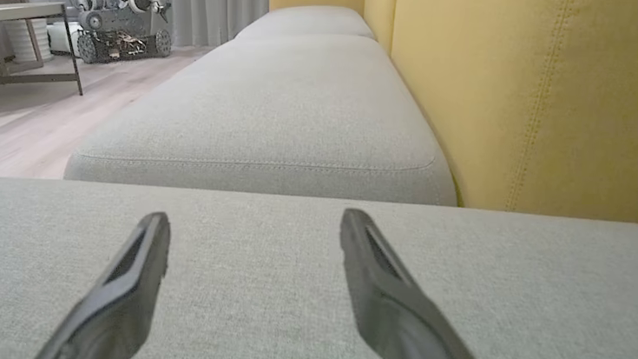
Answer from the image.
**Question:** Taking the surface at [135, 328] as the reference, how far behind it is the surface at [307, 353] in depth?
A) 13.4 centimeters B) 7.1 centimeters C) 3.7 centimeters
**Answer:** A) 13.4 centimeters

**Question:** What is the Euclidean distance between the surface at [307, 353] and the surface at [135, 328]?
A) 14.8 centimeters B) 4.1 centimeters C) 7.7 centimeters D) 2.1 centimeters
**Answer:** A) 14.8 centimeters

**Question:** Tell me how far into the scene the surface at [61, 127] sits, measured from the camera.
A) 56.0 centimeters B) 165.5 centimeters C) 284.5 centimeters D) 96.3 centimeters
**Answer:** B) 165.5 centimeters

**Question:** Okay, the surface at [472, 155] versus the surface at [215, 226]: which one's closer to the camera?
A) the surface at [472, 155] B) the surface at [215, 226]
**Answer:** B) the surface at [215, 226]

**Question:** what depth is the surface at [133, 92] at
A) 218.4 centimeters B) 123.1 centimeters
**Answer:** A) 218.4 centimeters

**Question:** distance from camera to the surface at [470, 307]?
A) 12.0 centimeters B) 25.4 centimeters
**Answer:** B) 25.4 centimeters

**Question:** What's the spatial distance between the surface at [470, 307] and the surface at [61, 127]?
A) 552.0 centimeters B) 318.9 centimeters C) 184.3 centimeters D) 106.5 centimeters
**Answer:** C) 184.3 centimeters

